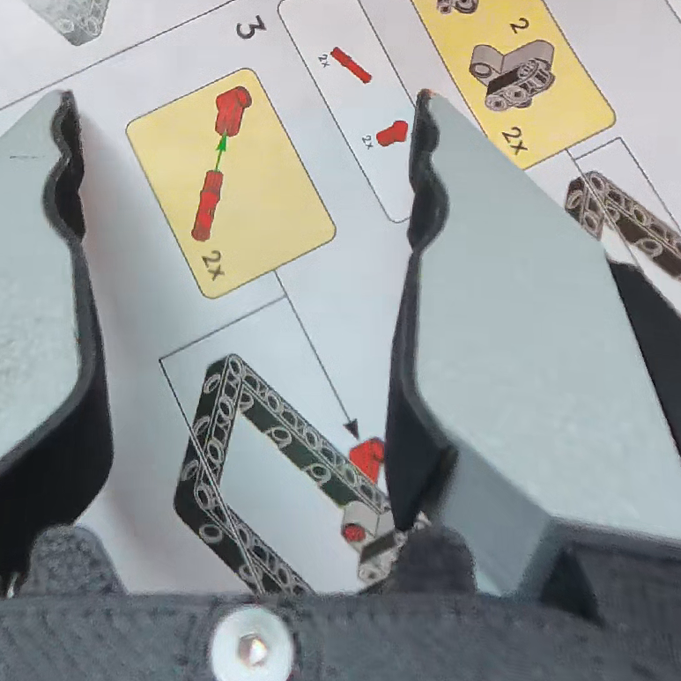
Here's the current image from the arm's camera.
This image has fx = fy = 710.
Between the point at [461, 328] and the point at [101, 278], which is further from where the shot was taken? Answer in a sentence.

The farther one is the point at [101, 278].

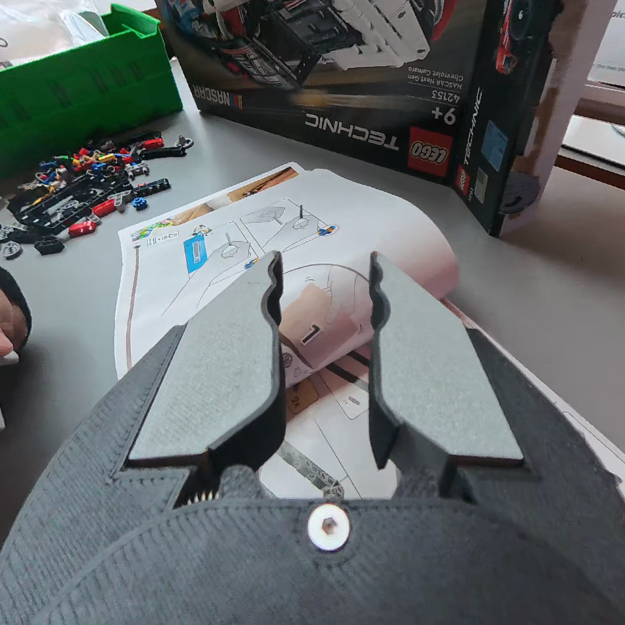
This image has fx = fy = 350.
Between the point at [420, 310] and the point at [516, 46], which is further from where the shot was taken? Answer in a sentence.

The farther one is the point at [516, 46].

